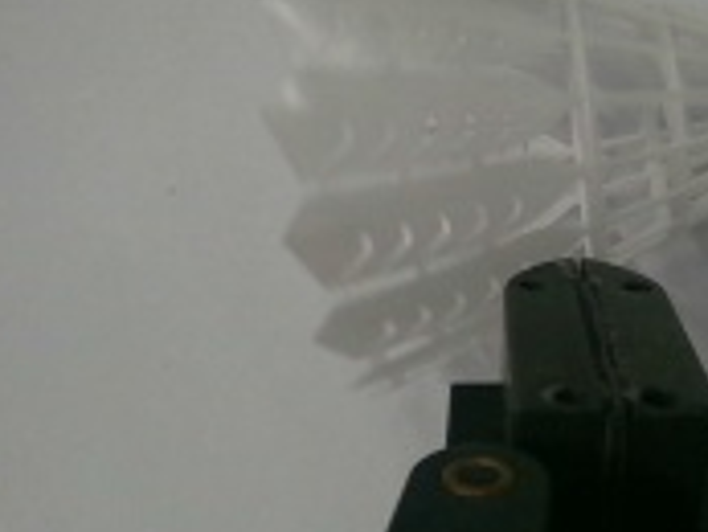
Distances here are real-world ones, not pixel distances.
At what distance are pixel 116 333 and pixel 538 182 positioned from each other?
0.090 m

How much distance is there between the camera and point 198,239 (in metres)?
0.171

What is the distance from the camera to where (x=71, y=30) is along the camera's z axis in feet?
0.697

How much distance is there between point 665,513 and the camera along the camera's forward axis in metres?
0.073

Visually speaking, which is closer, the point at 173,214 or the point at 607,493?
the point at 607,493

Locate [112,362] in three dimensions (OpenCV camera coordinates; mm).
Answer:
(-44, 18, 173)

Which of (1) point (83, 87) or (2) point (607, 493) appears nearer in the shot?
(2) point (607, 493)

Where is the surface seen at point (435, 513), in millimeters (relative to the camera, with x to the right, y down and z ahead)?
(6, 19, 67)

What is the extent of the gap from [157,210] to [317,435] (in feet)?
0.199

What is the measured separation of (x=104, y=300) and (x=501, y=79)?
89 millimetres

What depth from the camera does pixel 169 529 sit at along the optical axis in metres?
0.154

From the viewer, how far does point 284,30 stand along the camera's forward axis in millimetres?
174

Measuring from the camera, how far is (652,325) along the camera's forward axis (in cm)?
8.5

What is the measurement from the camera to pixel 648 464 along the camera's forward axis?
73 millimetres

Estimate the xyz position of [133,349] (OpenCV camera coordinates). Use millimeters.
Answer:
(-40, 15, 171)

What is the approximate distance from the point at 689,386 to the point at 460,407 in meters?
0.025

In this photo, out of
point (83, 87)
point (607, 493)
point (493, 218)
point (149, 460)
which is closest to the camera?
point (607, 493)

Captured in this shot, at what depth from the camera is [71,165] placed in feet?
0.647

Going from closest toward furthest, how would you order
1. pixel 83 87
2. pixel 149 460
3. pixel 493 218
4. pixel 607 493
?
pixel 607 493, pixel 493 218, pixel 149 460, pixel 83 87

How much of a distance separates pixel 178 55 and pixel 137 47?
0.042ft

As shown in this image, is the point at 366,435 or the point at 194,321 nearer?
the point at 366,435

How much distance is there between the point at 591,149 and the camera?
115 millimetres

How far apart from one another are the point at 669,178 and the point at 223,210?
9.0 cm
